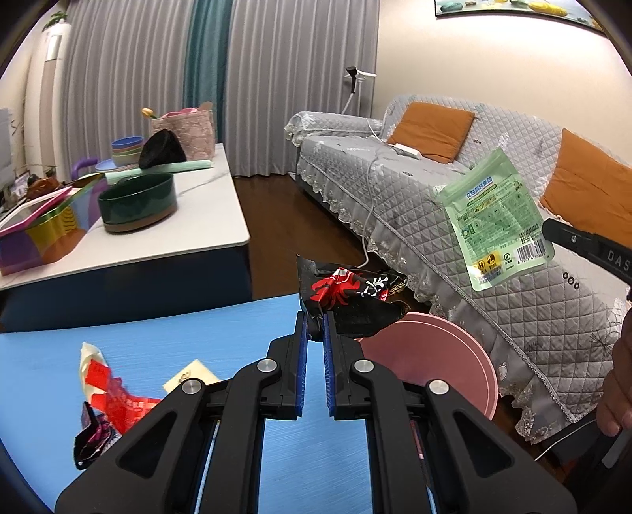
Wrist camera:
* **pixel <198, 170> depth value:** 60.2 centimeters
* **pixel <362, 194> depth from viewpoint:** 93.5 centimeters
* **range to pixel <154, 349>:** 23.8 centimeters
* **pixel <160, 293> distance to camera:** 26.6 centimeters
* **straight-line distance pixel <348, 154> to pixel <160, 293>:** 95.7 centimeters
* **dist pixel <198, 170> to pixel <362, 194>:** 61.7 centimeters
